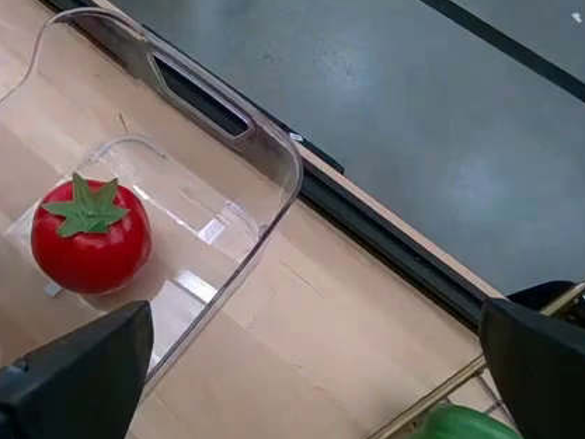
The width of the red tomato-like fruit at (91, 241) is 67 mm.
